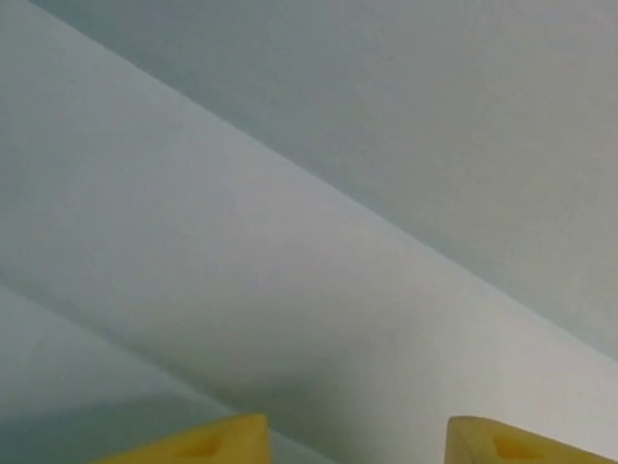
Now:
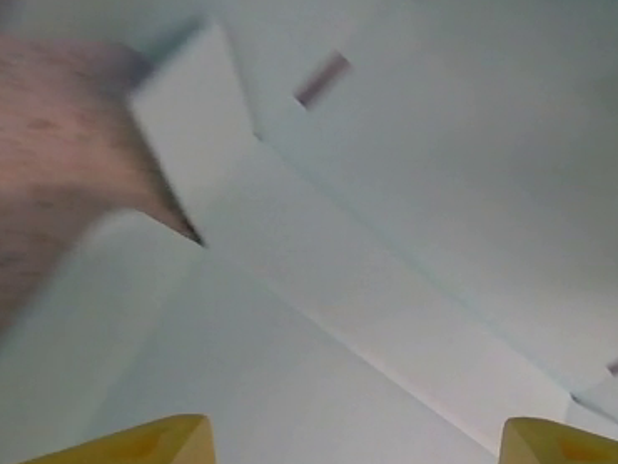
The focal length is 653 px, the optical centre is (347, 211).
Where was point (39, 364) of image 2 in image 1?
out of view
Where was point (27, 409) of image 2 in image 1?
out of view
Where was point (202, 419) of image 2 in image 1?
on the gripper
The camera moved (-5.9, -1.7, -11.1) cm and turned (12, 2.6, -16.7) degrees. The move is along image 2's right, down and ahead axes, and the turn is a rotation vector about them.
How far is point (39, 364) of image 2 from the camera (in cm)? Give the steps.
Same point in image 1: out of view, so can't triangulate
Depth by eye ~ 14.7 cm
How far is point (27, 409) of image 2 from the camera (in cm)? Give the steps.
Same point in image 1: out of view, so can't triangulate
Depth by eye ~ 14.2 cm
